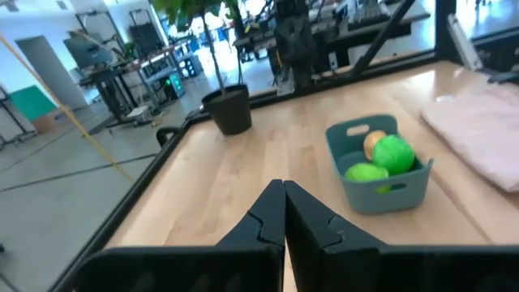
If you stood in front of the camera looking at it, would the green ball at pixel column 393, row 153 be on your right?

No.

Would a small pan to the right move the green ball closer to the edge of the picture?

No.

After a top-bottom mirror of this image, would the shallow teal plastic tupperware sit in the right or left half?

Right.

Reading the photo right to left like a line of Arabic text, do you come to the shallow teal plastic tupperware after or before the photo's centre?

Before.

